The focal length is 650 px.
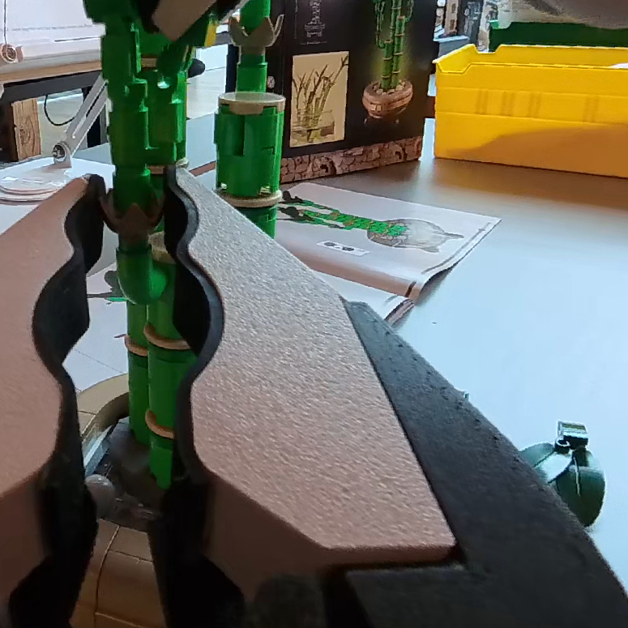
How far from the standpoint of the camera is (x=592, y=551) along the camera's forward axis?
0.251 feet

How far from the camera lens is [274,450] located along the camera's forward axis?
0.253 feet

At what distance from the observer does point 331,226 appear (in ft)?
1.754

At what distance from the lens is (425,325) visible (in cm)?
40.1

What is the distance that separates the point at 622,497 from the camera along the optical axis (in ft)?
0.953

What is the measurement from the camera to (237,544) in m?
0.074

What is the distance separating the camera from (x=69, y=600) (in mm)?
160

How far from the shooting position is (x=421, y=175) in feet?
2.276
